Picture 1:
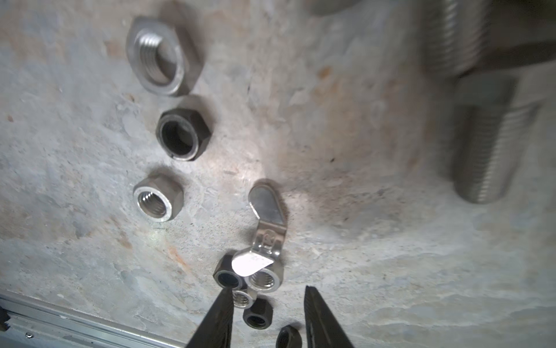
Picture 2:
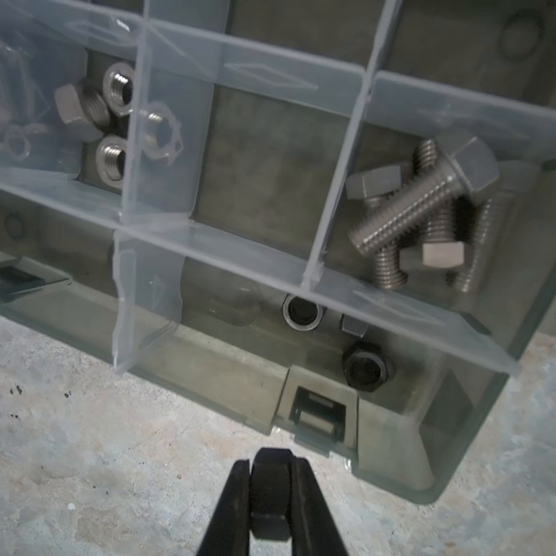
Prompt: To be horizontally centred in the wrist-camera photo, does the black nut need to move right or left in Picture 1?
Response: Right

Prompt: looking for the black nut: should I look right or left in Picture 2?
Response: Right

